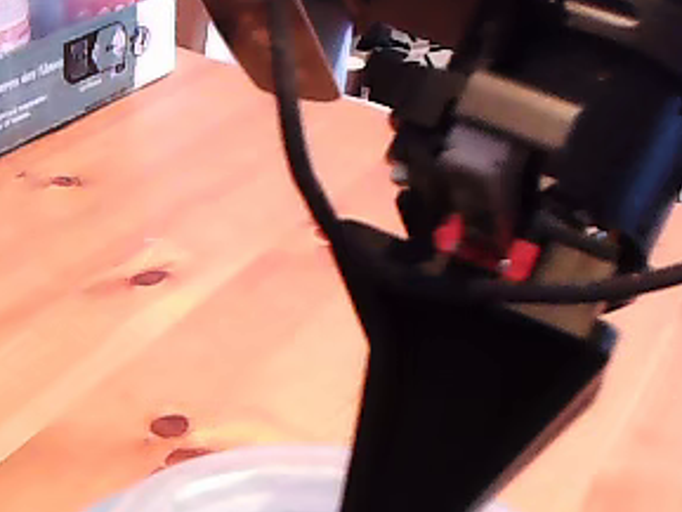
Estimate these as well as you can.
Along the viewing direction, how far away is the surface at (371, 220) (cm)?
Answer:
57.7
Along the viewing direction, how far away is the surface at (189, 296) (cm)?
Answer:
49.4
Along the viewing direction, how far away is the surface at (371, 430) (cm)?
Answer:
23.7
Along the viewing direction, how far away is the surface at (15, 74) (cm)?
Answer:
58.0
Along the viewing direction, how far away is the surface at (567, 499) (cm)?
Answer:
40.3
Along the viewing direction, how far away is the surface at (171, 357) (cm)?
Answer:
45.2
